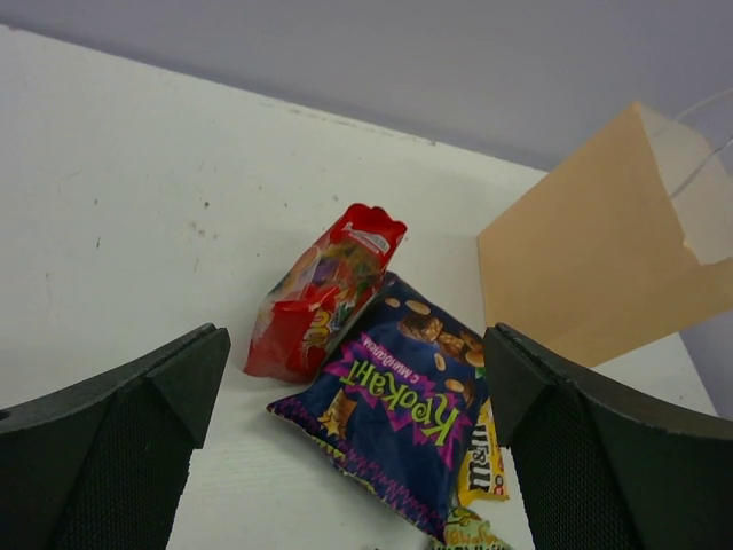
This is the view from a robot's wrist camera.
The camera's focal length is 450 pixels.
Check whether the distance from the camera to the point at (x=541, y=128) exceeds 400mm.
yes
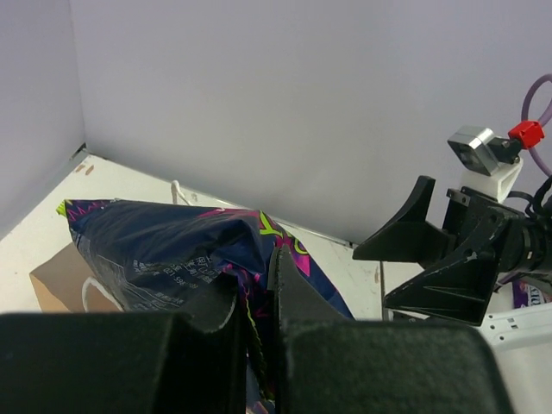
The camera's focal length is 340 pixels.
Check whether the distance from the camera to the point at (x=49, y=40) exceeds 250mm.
yes
